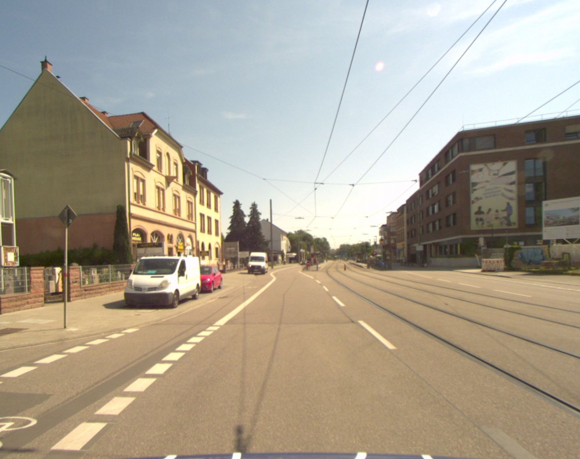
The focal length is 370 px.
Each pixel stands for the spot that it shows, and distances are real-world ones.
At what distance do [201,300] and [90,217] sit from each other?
14.3m

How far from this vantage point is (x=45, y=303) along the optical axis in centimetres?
1355

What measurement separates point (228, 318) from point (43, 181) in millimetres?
23071

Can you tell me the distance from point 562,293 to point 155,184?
26999mm

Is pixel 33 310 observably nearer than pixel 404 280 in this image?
Yes

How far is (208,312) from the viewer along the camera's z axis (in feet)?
40.6

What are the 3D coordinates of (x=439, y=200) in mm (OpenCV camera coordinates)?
(22790, -4266, 63812)

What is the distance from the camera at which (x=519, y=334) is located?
8.11 metres

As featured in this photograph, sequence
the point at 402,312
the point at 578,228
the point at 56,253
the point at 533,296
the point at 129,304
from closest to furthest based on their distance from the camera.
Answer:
1. the point at 402,312
2. the point at 129,304
3. the point at 533,296
4. the point at 56,253
5. the point at 578,228

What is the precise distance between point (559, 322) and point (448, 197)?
52401 mm

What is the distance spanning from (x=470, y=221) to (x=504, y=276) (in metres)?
24.1

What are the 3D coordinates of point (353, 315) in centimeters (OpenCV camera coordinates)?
(170, 250, 1072)

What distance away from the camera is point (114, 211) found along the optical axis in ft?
82.4

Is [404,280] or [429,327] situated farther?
[404,280]

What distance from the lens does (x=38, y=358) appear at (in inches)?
233

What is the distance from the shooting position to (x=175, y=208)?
1380 inches

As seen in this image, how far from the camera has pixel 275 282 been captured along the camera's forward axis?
28.1m

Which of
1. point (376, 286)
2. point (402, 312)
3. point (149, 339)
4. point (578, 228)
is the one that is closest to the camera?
point (149, 339)

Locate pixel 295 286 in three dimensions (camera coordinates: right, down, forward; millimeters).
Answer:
(83, 3524, 22295)

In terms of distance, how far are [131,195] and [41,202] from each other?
7.05m

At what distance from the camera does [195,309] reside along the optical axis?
13.5m

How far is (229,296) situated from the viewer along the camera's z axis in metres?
18.1

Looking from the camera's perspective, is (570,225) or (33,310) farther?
(570,225)
